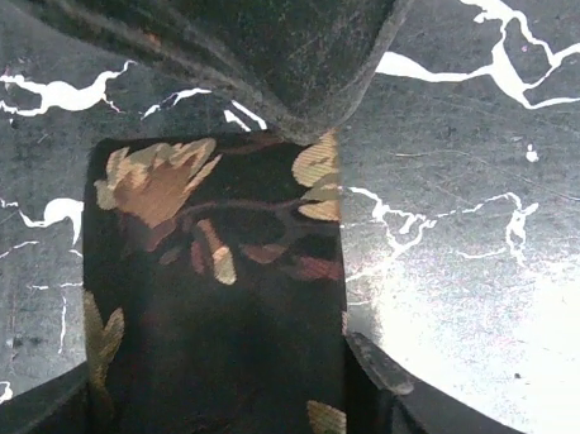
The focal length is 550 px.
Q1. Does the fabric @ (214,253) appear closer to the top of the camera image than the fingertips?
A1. Yes

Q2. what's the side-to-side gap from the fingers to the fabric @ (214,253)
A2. Left: 0.003 meters

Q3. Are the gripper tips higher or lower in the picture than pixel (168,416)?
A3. Higher

